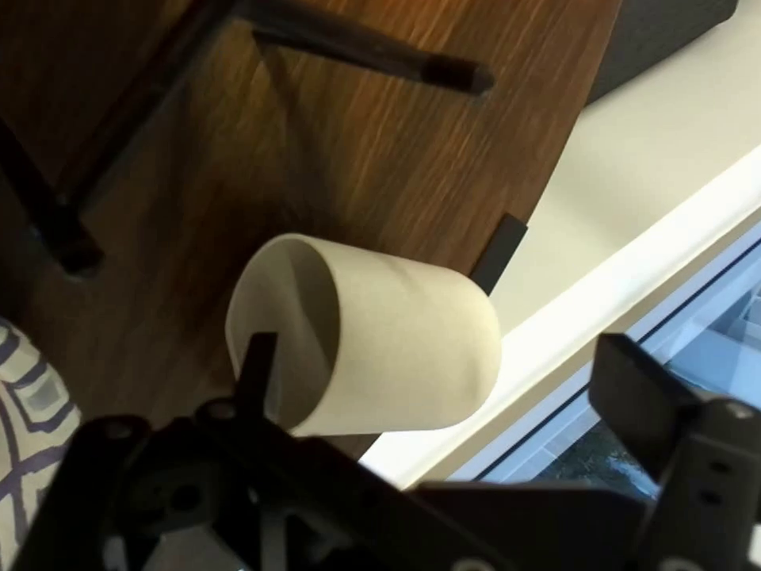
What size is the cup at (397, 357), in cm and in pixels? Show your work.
Actual span ≈ 12.0 cm
Edge pixels: (226, 318), (494, 380)
Apparent span = √((494 - 226)² + (380 - 318)²) = 275 px
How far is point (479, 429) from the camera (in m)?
0.809
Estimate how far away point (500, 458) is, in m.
0.825
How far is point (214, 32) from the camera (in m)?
0.113
